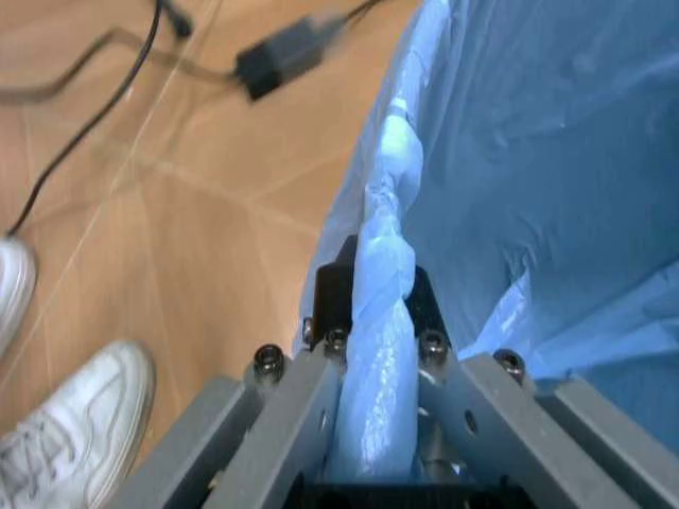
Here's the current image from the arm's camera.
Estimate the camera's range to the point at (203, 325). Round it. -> I'd estimate 0.42 m.
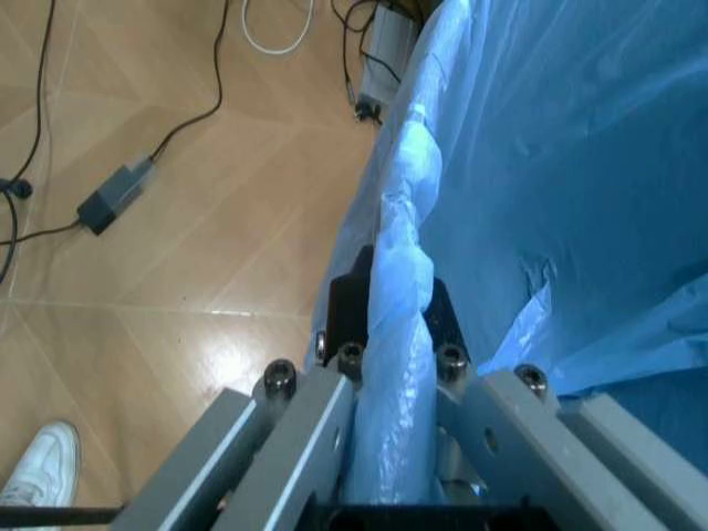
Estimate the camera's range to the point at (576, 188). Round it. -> I'd estimate 0.19 m.
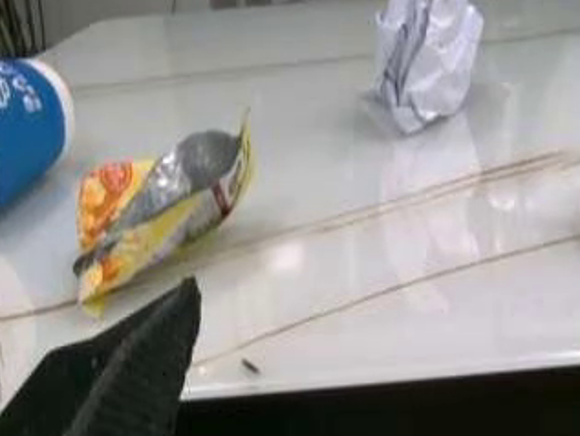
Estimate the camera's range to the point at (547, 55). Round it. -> I'd estimate 0.58 m.
